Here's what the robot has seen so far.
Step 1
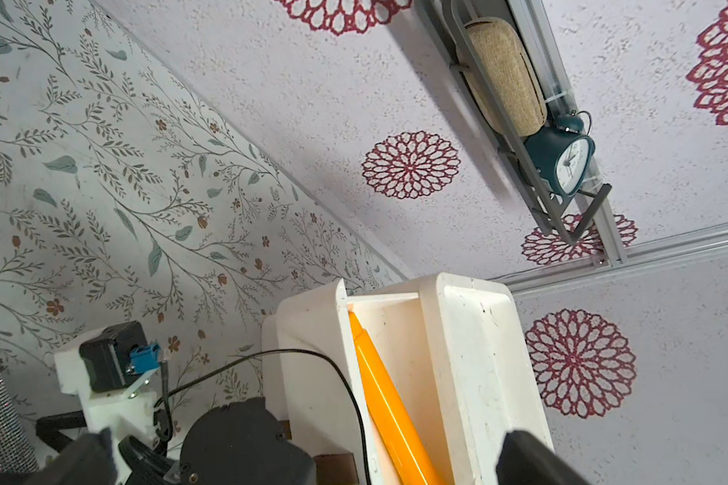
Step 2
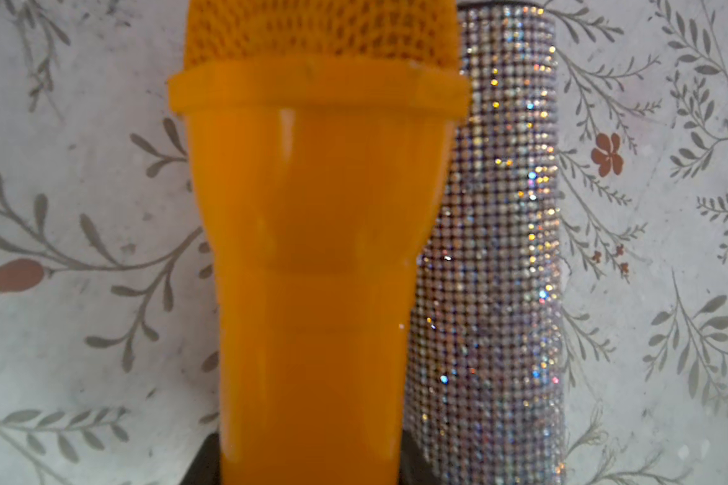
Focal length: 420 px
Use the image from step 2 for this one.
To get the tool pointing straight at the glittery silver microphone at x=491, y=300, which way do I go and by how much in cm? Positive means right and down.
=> (+4.0, -2.9)
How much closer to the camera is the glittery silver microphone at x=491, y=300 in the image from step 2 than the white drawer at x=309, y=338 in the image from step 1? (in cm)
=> 26.9
